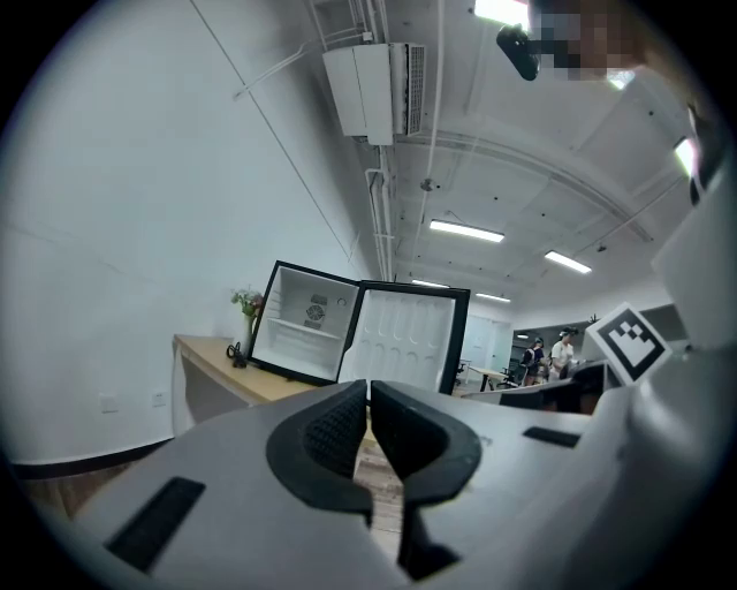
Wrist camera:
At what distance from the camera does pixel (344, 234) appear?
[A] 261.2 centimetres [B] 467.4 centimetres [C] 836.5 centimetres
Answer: [A]
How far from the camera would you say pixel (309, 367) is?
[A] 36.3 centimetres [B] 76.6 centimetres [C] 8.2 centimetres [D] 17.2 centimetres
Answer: [B]
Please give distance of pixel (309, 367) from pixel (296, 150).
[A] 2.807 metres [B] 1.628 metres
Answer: [B]
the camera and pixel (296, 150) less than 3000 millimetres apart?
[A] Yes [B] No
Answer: [A]
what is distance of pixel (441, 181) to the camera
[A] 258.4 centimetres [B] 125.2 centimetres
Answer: [A]
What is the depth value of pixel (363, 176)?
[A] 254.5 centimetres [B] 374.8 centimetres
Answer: [A]
